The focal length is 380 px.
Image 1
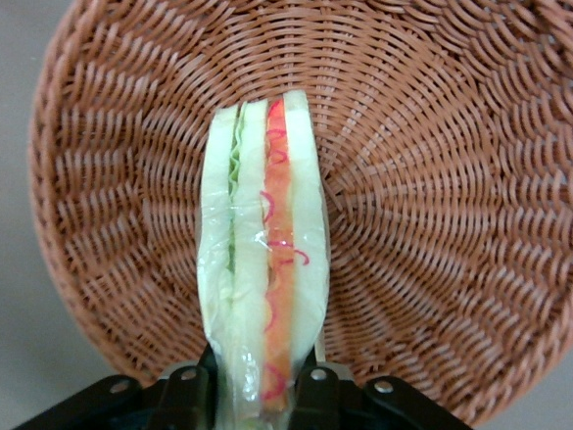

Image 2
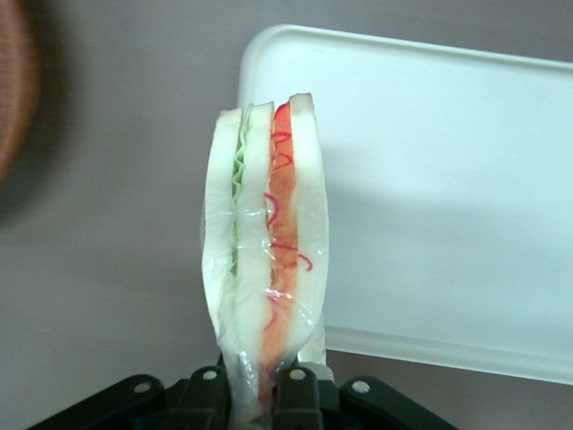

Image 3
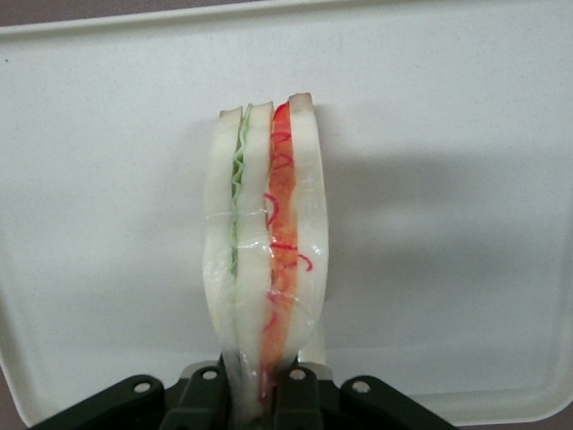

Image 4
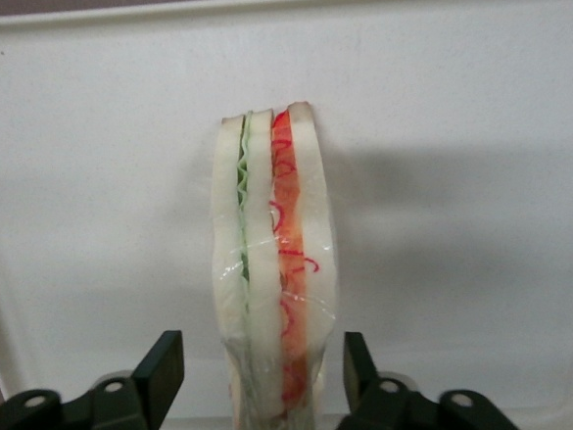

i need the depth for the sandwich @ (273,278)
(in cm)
14.7
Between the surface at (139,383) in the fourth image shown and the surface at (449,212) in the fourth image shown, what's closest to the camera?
surface at (139,383) in the fourth image shown
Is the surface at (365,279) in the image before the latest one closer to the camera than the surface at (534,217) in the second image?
yes
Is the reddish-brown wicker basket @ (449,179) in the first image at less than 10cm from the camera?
no
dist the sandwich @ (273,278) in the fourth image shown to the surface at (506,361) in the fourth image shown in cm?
17.7
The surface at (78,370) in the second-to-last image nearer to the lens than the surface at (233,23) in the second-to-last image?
no
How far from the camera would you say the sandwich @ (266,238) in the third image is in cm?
14.2
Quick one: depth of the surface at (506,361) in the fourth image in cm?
23.0
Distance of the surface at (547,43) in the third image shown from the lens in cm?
19.3
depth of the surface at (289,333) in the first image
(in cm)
13.2
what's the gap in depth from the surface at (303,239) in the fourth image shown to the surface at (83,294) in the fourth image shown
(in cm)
7.8
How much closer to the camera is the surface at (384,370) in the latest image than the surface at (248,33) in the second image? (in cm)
5.6
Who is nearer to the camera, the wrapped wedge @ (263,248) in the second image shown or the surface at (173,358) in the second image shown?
wrapped wedge @ (263,248) in the second image shown
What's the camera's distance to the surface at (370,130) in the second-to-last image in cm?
20.8
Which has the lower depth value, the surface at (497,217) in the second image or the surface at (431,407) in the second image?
surface at (497,217) in the second image
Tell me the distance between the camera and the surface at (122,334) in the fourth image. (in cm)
23.8
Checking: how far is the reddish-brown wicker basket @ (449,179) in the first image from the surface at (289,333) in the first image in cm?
13.3
